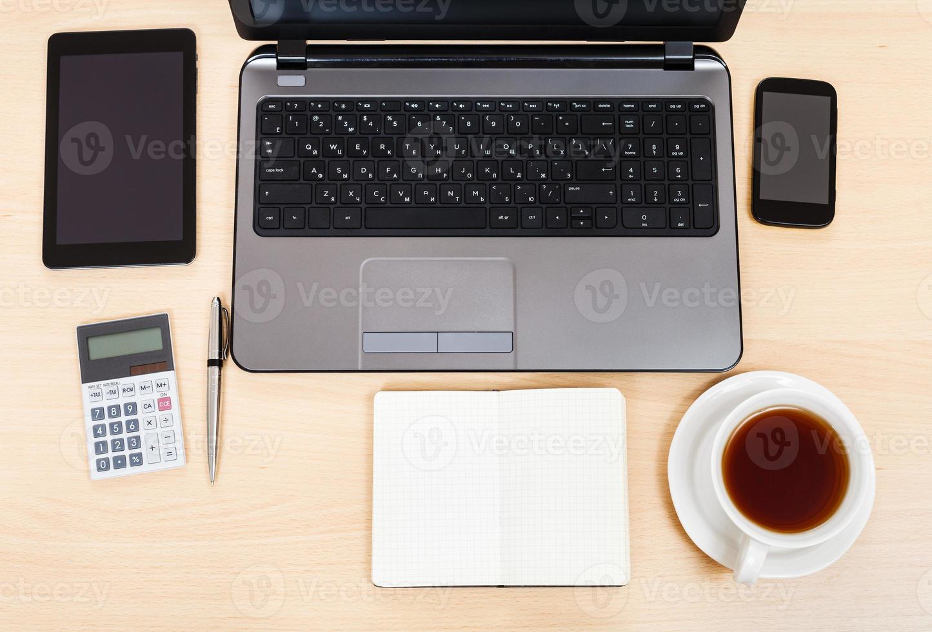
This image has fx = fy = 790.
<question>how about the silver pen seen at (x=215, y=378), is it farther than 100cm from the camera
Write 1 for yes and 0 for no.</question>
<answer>0</answer>
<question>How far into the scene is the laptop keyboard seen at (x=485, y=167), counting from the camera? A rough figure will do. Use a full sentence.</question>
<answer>The laptop keyboard seen at (x=485, y=167) is at a depth of 59cm.</answer>
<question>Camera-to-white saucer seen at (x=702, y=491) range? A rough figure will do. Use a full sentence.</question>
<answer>The picture puts the white saucer seen at (x=702, y=491) at a depth of 56cm.</answer>
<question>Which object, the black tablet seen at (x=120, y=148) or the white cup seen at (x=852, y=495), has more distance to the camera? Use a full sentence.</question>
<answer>Comparing how far the black tablet seen at (x=120, y=148) and the white cup seen at (x=852, y=495) are from the camera, the farther is the black tablet.</answer>
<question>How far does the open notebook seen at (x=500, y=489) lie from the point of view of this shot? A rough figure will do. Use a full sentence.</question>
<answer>Seen from the camera, the open notebook seen at (x=500, y=489) lies at a depth of 57cm.</answer>
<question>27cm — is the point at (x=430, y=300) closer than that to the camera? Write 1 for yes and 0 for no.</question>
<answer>0</answer>
